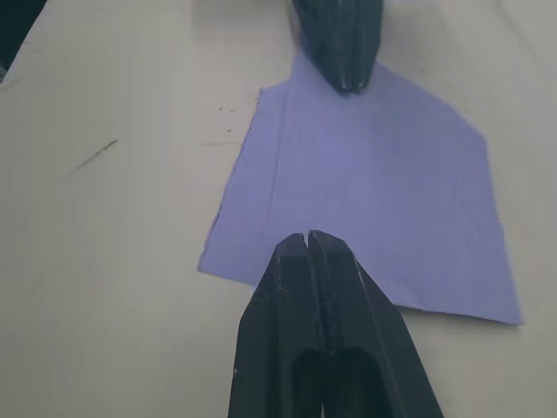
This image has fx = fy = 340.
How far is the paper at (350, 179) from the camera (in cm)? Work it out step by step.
Actual span ≈ 8.9 cm
Edges: (236, 162), (494, 201)
Span in pixels = √((494 − 236)² + (201 − 162)²) = 261 px
Distance from the camera = focal length × actual span / span in pixels = 340 × 8.9 / 261 = 11.6 cm
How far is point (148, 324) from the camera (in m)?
0.090
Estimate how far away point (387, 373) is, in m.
0.056
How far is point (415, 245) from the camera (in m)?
0.107
